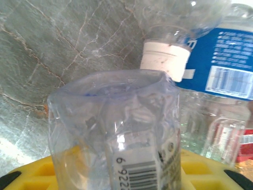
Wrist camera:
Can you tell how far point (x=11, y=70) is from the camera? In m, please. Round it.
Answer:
0.10m.
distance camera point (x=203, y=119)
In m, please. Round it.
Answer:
0.12m.
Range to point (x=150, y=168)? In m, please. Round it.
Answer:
0.05m.
